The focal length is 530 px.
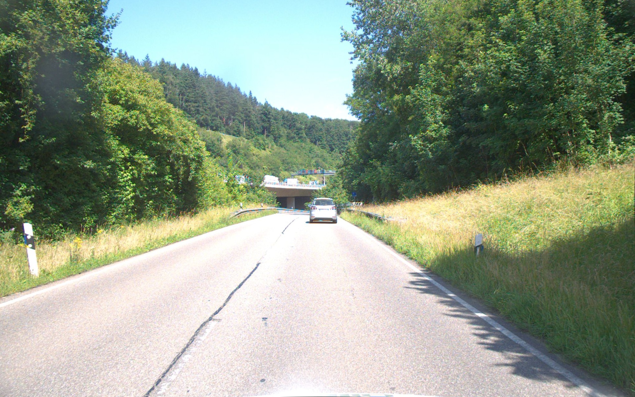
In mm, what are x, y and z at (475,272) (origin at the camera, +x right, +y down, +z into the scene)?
(2485, 1187, 8674)

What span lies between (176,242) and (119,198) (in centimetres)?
305

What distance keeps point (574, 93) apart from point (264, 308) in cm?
2278

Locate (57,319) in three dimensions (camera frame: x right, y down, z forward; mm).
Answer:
(-3344, 1483, 6721)

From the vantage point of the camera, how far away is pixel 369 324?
654 cm

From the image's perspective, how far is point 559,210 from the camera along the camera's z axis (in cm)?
1413

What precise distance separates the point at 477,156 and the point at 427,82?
6.06 meters

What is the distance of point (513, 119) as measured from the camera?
86.9ft

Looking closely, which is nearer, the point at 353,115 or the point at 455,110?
the point at 455,110

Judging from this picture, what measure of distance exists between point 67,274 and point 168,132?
1211 centimetres

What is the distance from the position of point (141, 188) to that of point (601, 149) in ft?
64.5

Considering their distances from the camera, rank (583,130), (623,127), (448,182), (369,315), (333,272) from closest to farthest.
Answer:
(369,315) < (333,272) < (583,130) < (623,127) < (448,182)

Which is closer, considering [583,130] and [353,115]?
[583,130]

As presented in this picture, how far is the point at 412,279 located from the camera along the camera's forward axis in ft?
33.8

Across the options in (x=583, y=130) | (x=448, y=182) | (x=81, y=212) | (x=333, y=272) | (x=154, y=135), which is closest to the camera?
(x=333, y=272)

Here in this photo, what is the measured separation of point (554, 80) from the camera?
25013 millimetres

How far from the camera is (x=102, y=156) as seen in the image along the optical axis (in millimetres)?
17779

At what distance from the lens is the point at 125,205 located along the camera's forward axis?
768 inches

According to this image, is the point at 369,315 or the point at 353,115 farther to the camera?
the point at 353,115

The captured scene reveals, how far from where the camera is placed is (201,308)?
740cm

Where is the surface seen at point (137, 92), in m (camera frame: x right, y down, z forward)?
(-6.87, -3.61, 19.75)

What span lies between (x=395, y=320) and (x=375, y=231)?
49.6ft

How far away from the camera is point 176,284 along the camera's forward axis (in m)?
9.48
